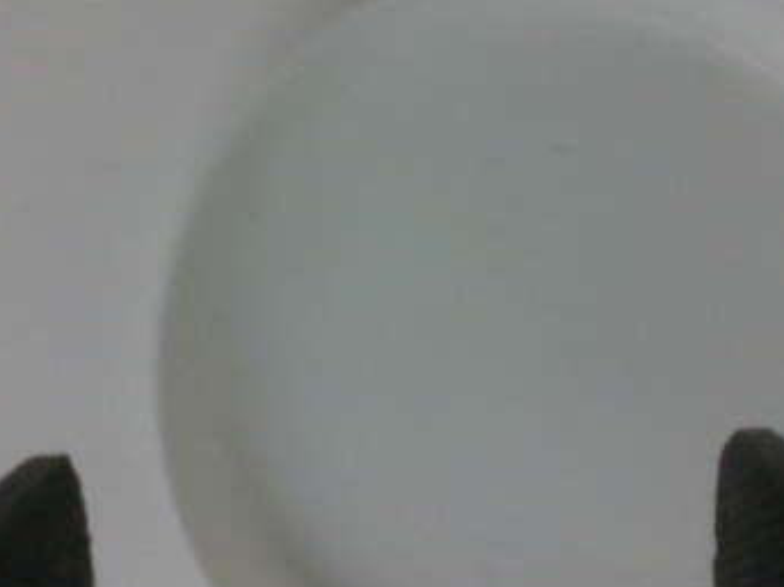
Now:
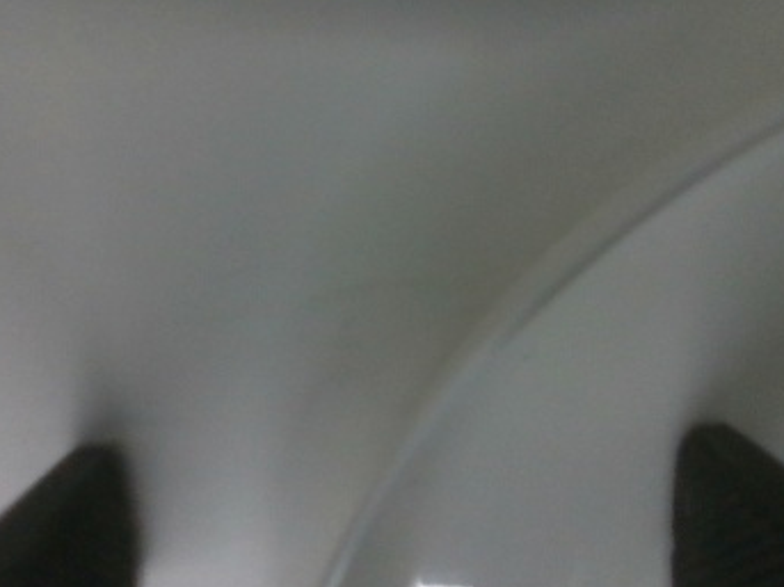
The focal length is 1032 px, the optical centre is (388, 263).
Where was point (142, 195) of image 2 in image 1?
[152, 90]
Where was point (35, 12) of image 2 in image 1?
[118, 3]
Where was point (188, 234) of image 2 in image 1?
[170, 111]
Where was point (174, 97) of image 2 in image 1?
[173, 46]
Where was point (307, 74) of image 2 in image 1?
[233, 42]
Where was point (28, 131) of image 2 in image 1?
[106, 54]
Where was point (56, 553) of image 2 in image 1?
on the gripper
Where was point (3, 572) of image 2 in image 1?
on the gripper
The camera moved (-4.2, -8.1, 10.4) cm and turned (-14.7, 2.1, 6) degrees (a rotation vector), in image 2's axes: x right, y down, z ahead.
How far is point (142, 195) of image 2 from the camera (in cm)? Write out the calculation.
In image 1: (152, 90)
Lens distortion: small
Without the rotation = (152, 90) rotated by (14.7, -2.1, -6) degrees = (58, -173)
Parallax in y = -173 − 195 = -368 px
Pixels from centre = -173 − 263 = -436 px
Depth = (focal length × move down − pixels from centre × move ahead) / parallax = (1032 × (-8.1) − (-436) × 10.4) / (-368) = (-8359.2 − (-4534.4)) / (-368) = -3824.8 / (-368) = 10.4 cm
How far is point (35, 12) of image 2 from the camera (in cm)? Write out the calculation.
In image 1: (118, 3)
Lens distortion: small
Without the rotation = (118, 3) rotated by (14.7, -2.1, -6) degrees = (3, -273)
Parallax in y = -273 − 12 = -285 px
Pixels from centre = -273 − 263 = -536 px
Depth = (focal length × move down − pixels from centre × move ahead) / parallax = (1032 × (-8.1) − (-536) × 10.4) / (-285) = (-8359.2 − (-5574.4)) / (-285) = -2784.8 / (-285) = 9.8 cm
